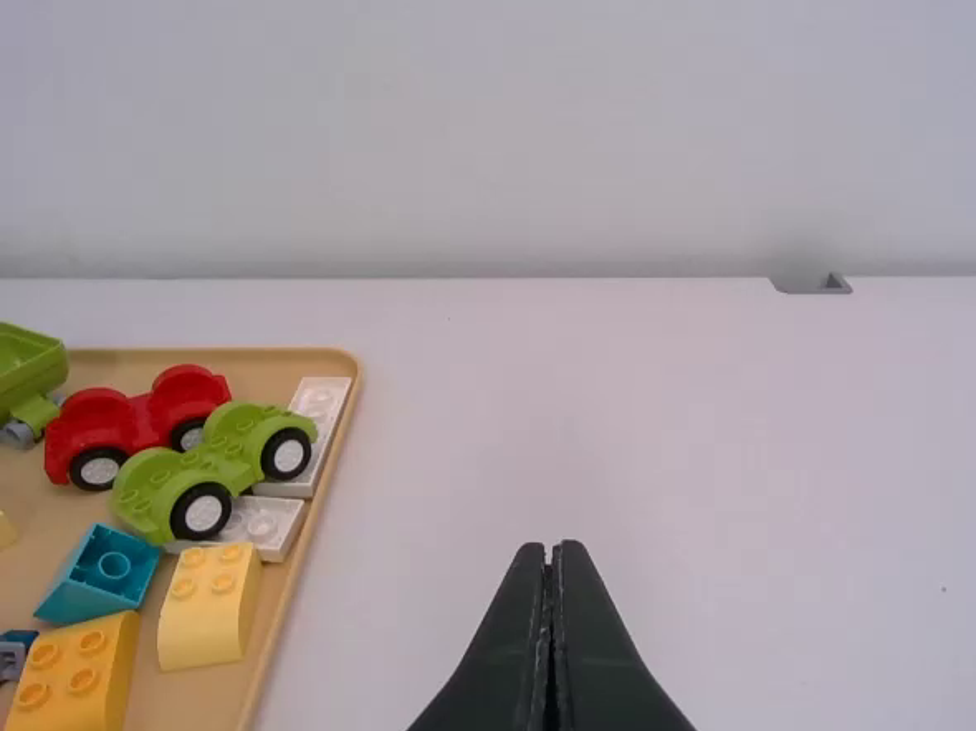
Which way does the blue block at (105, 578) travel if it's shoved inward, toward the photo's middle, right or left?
right
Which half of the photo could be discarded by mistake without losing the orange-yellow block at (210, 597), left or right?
right
